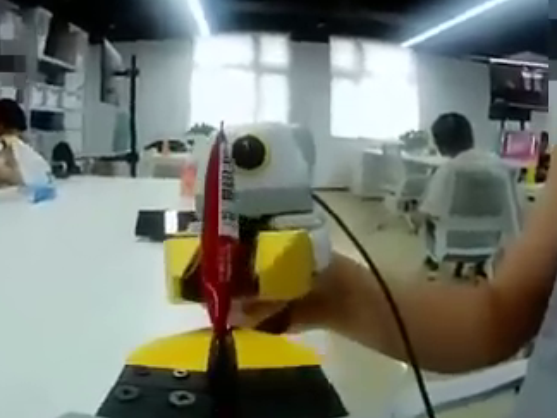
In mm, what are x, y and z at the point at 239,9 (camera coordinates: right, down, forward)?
(-446, -2496, 4063)

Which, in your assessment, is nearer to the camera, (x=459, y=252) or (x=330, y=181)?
(x=459, y=252)

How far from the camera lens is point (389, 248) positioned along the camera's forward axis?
10.054ft

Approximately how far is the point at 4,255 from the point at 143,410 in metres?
0.776

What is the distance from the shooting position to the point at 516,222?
1.437m

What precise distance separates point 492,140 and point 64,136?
608.0 cm

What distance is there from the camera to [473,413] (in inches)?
16.29

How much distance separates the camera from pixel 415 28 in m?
4.364

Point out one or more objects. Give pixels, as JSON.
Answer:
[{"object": "thin red coffee stick pouch", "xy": [220, 243]}]

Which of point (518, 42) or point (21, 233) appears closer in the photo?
point (21, 233)

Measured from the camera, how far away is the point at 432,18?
404.9cm

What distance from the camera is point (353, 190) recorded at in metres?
4.971

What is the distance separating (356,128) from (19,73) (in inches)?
165.68

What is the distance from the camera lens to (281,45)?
4641 mm

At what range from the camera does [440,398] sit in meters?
0.445

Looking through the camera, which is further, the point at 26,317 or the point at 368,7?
the point at 368,7

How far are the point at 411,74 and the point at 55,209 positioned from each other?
198.65 inches

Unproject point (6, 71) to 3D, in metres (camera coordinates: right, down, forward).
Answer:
(-2.548, -1.230, 2.522)
